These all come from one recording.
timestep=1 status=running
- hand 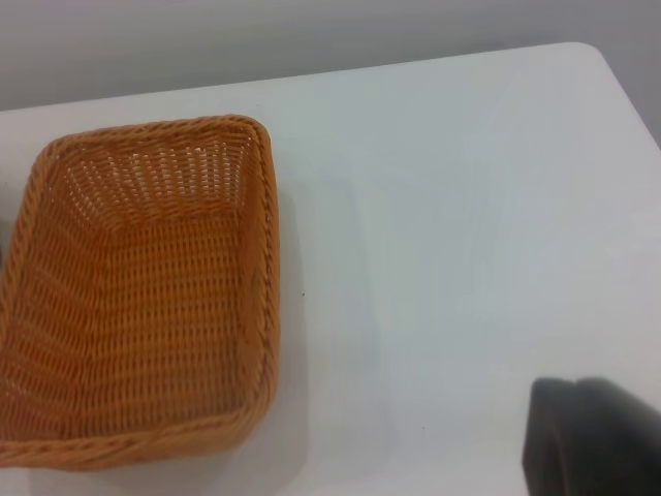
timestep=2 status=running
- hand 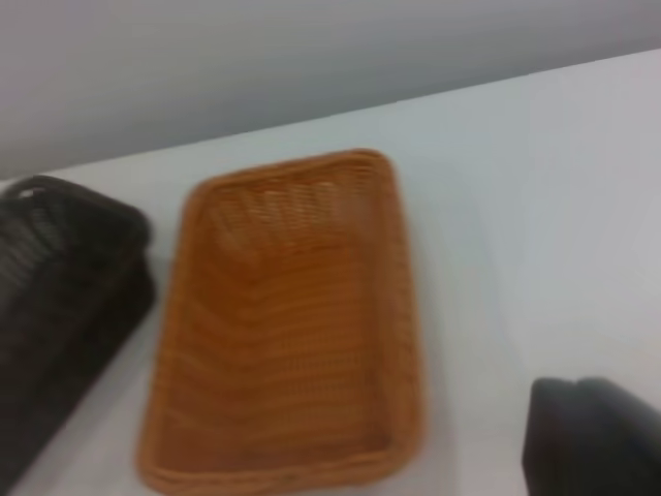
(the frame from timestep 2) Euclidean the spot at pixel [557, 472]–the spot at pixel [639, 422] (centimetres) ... 3
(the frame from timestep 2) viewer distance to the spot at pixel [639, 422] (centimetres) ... 11
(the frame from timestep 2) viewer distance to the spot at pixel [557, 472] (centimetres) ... 9
